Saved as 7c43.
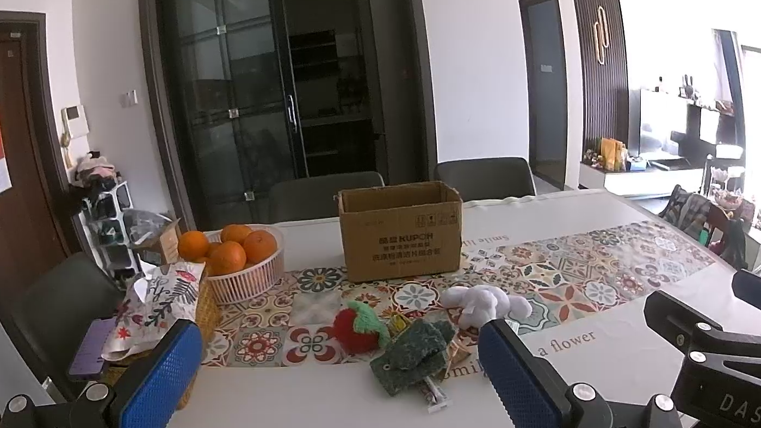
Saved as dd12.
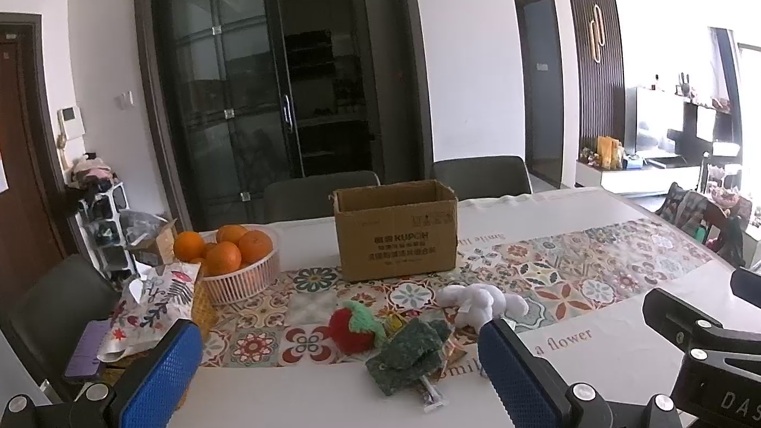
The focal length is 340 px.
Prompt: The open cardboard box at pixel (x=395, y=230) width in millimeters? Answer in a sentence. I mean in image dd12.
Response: The open cardboard box at pixel (x=395, y=230) is roughly 230mm across.

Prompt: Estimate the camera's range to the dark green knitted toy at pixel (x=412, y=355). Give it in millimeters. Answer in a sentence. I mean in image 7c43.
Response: From the lens, the dark green knitted toy at pixel (x=412, y=355) is about 401mm away.

